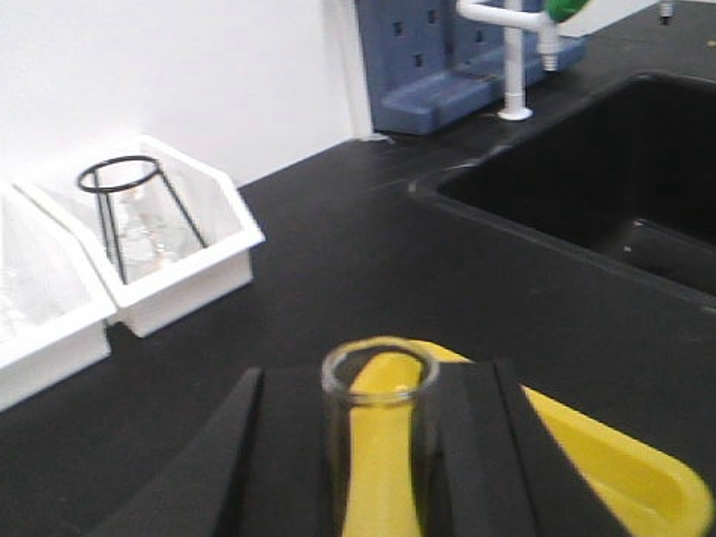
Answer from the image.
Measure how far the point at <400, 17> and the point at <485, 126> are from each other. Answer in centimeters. Approx. 19.9 cm.
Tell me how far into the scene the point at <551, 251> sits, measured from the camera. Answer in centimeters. Approx. 76.5 cm.
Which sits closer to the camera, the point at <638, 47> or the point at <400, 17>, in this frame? The point at <400, 17>.
